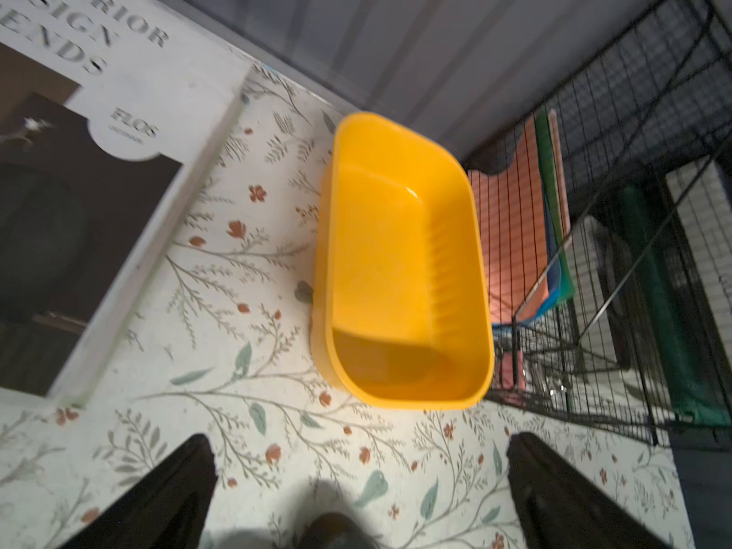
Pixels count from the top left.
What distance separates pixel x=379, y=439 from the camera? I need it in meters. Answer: 0.268 meters
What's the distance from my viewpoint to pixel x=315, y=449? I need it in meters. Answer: 0.240 meters
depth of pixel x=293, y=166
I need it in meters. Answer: 0.306 meters
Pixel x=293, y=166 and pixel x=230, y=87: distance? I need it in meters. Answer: 0.082 meters
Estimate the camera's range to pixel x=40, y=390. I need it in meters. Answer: 0.144 meters
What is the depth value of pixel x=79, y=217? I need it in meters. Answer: 0.172 meters
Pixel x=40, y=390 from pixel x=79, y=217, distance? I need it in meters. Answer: 0.088 meters
